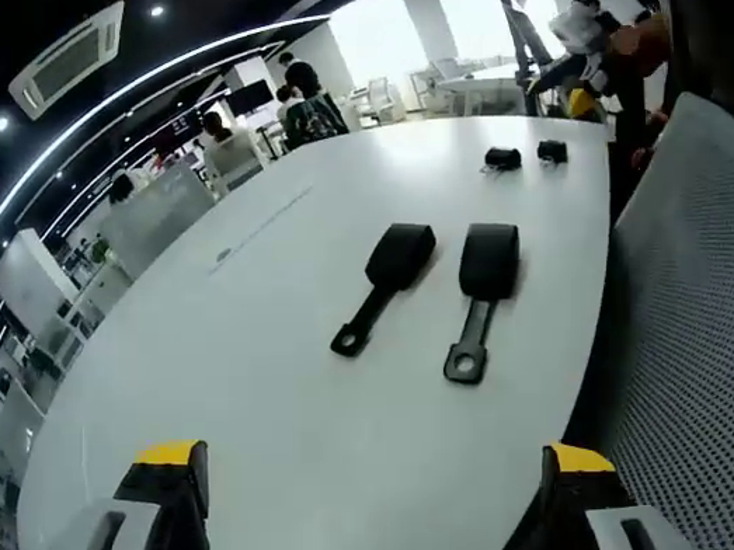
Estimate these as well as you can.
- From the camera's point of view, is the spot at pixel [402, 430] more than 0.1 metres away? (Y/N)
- Y
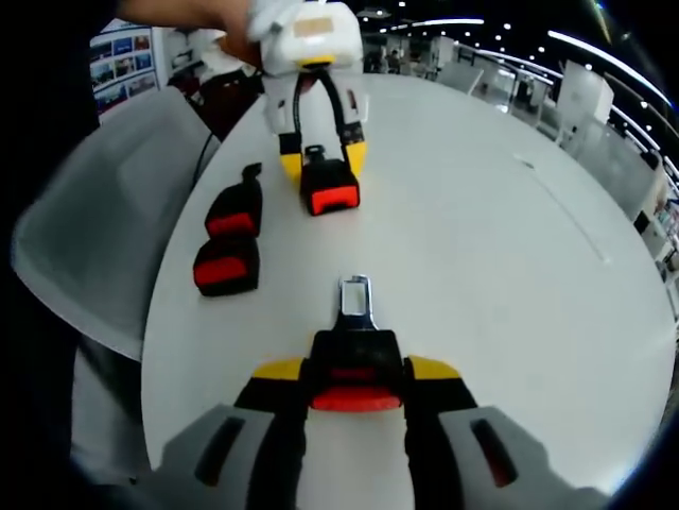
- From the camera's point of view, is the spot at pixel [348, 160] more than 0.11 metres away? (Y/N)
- Y
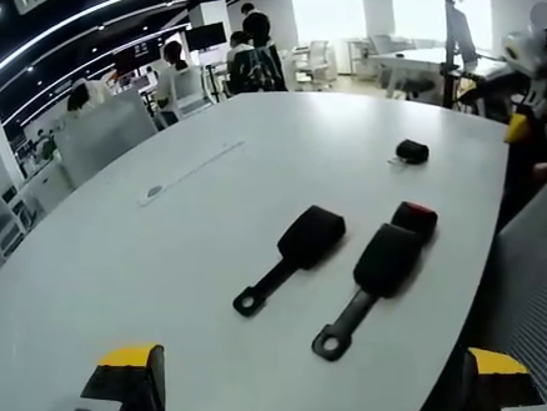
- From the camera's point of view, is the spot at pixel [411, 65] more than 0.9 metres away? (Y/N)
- Y
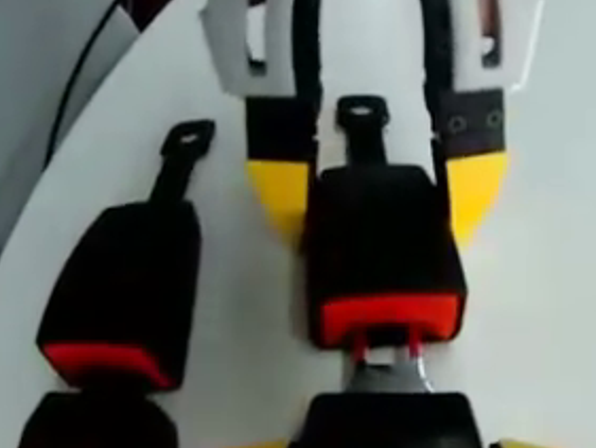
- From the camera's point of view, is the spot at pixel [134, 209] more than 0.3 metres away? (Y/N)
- N
